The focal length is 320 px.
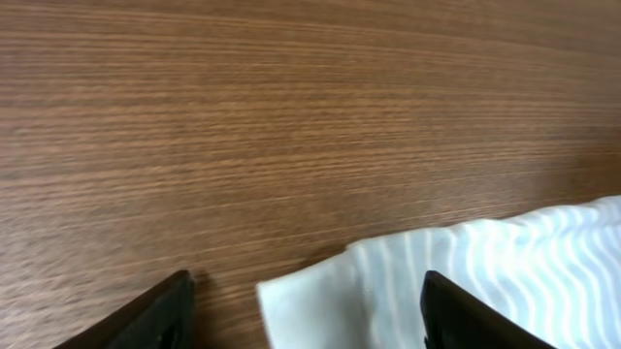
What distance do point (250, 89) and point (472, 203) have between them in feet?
0.368

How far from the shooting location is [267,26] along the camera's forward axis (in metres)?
0.150

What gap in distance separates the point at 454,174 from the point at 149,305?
133mm

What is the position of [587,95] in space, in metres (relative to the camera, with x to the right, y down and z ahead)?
(0.179, -0.052, 0.202)

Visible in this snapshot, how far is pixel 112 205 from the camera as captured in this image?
0.104 meters

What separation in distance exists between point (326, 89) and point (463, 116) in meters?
0.075

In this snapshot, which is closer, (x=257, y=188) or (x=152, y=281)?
(x=152, y=281)

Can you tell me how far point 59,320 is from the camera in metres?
0.090

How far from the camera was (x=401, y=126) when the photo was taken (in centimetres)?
15.0

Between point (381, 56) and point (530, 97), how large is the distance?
9.7 cm

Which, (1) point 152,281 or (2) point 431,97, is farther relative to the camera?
(2) point 431,97

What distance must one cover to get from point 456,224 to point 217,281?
0.334 feet

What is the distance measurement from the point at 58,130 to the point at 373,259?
0.401ft

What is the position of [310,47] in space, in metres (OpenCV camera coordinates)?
(0.000, -0.062, 0.153)

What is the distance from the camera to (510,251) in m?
0.138

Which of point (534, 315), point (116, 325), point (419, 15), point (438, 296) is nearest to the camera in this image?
point (116, 325)

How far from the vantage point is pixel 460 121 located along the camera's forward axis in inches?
6.37

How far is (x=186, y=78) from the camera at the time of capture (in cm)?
12.9

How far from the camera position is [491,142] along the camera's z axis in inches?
6.40

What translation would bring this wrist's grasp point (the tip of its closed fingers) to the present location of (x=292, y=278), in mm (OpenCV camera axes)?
(-6, 3, 15)

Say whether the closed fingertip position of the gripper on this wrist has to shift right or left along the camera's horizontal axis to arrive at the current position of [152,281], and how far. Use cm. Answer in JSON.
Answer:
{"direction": "left", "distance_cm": 4.9}

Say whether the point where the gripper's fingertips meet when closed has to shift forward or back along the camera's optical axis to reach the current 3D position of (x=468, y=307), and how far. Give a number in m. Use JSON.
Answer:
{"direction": "back", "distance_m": 0.025}

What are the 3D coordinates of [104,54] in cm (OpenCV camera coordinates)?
(-8.2, -4.8, 12.3)

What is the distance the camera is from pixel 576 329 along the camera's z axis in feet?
0.441

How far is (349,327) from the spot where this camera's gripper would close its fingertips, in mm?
29

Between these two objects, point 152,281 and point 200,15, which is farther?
point 200,15

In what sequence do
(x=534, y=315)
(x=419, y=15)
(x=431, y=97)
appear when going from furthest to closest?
(x=419, y=15) → (x=431, y=97) → (x=534, y=315)
